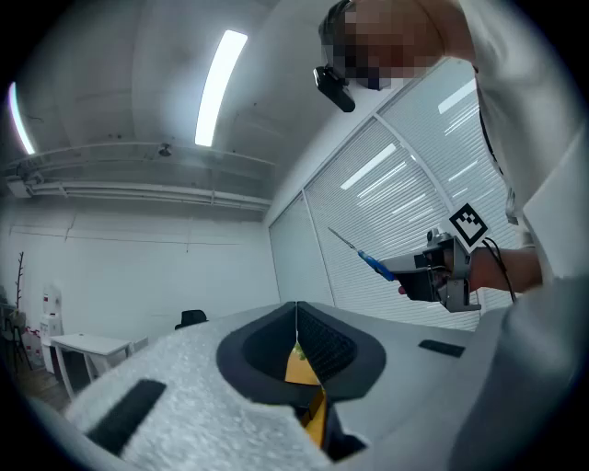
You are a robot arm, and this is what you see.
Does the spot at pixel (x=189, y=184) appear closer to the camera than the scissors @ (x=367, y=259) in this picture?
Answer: no
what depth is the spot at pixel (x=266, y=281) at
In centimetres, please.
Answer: 226.8 centimetres
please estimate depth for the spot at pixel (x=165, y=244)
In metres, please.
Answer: 1.697 metres
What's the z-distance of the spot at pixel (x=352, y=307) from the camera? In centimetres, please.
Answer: 107.9 centimetres
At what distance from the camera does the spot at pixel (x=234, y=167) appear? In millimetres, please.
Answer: 2294 millimetres
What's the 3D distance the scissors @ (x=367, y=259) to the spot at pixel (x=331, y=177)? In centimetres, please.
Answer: 134.4 centimetres
